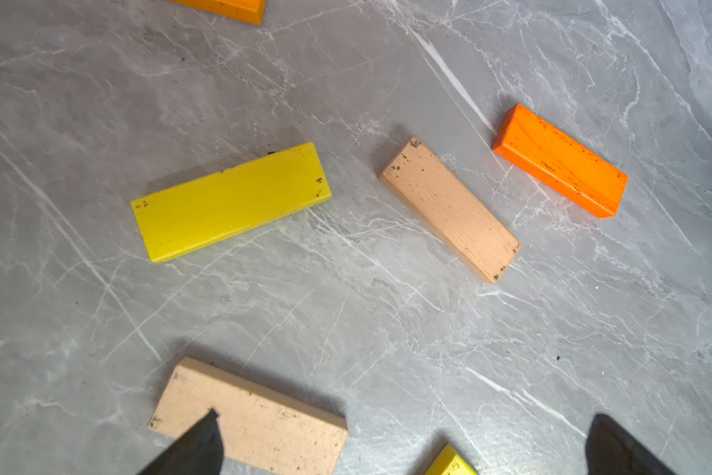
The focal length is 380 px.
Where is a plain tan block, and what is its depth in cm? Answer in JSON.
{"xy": [280, 435], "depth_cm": 18.3}
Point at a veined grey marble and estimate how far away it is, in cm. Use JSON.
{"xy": [68, 94], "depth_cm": 18.5}
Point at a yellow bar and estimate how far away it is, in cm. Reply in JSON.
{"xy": [224, 203], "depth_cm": 18.5}
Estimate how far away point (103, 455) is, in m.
0.177
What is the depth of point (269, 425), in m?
0.182
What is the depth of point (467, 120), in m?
0.237
